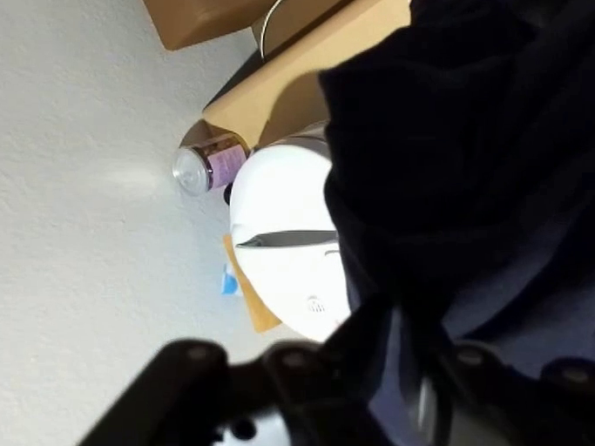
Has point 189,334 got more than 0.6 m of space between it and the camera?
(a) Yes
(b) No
a
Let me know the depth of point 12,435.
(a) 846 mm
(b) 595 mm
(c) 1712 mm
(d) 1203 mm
a
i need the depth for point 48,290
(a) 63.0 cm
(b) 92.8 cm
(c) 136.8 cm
b
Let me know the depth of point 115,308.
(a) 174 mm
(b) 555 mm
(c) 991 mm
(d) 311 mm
c
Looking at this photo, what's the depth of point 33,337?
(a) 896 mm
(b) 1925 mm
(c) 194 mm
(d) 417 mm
a
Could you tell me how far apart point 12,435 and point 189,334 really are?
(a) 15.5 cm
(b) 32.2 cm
b
